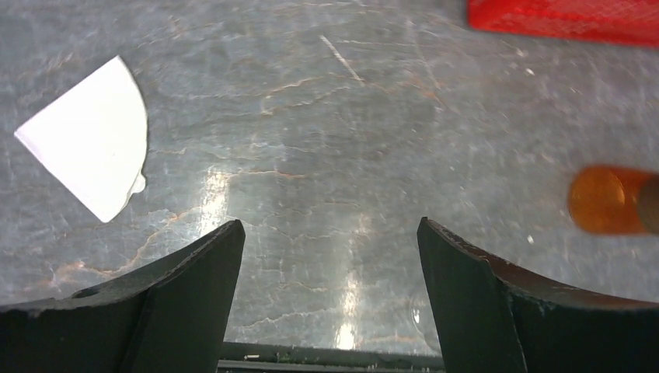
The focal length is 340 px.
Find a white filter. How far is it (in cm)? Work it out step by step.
Position in the image: (83, 136)
Edges: (65, 93), (139, 191)
Span in pixels = sqrt((139 - 65)^2 + (191 - 93)^2) = 123 px
Physical span: about 11.2 cm
Distance from the camera = focal length * physical span / span in pixels = 340 * 11.2 / 123 = 31.0 cm
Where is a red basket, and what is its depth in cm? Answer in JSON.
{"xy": [611, 21], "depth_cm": 34.2}
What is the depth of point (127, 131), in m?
0.322
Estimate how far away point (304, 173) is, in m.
0.355
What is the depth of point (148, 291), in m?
0.075
